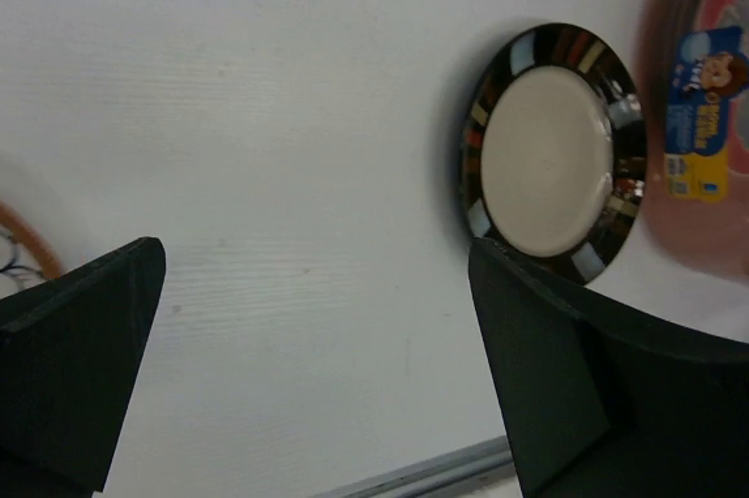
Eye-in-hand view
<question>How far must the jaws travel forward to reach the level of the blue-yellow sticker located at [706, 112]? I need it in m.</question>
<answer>0.226</answer>
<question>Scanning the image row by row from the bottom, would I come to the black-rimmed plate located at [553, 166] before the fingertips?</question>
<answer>no</answer>
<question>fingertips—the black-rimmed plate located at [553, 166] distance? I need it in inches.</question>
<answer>13.6</answer>
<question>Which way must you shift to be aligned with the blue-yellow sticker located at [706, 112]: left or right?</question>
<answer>right</answer>
